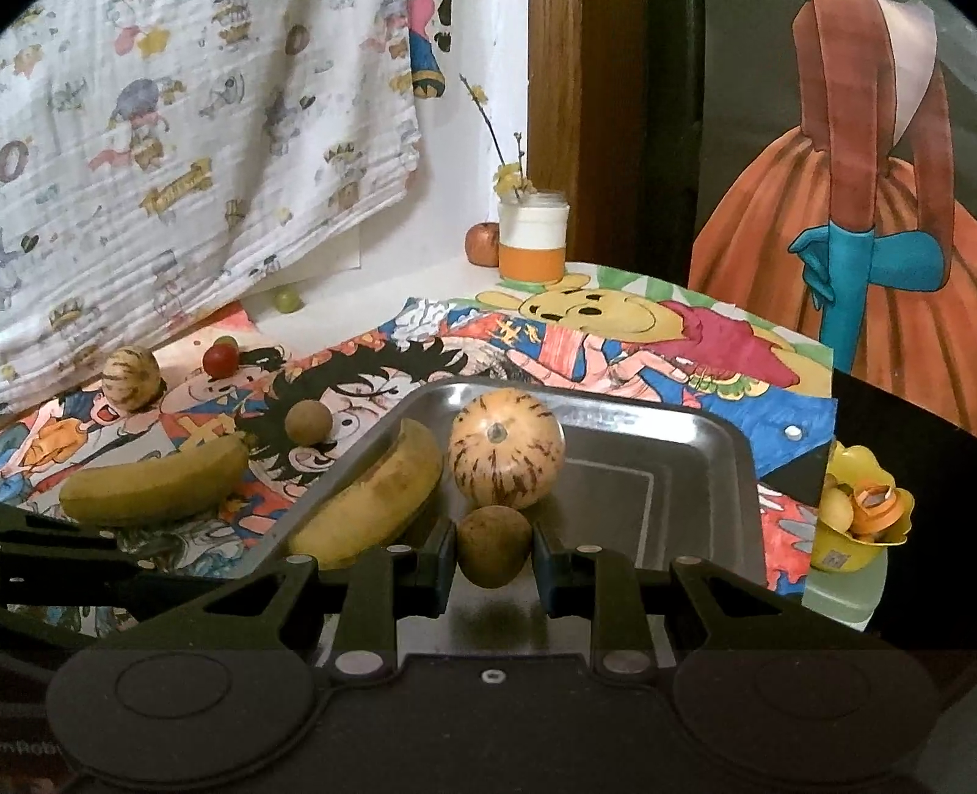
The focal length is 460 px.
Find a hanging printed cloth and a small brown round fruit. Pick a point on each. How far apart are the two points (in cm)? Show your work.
Hanging printed cloth: at (182, 152), depth ~ 26.8 cm
Small brown round fruit: at (493, 543), depth ~ 12.7 cm
Offset across the image ~ 37.0 cm
Depth offset = 26.8 - 12.7 = 14.1 cm
Straight-line distance = sqrt(offset across the image**2 + depth offset**2) = sqrt(37.0**2 + 14.1**2) = 39.6 cm
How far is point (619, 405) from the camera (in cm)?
26.0
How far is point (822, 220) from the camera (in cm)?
47.8
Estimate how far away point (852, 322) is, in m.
0.504
